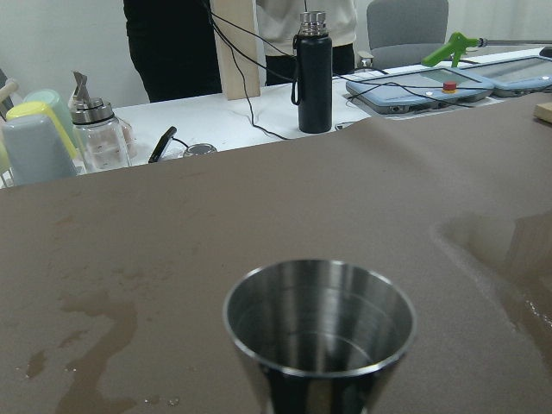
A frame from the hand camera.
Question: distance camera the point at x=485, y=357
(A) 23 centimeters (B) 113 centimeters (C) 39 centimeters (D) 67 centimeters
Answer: A

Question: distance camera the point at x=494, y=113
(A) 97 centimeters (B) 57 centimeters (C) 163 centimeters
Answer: B

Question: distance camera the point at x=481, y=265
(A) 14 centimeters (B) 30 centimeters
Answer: B

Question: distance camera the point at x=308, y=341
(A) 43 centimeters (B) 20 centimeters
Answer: B

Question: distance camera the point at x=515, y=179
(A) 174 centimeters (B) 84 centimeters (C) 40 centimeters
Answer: C

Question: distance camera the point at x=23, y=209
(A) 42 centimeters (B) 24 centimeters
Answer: A

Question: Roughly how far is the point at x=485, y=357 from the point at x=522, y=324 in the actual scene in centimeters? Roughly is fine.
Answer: 4 centimeters

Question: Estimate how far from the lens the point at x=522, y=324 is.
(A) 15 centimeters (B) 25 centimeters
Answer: B

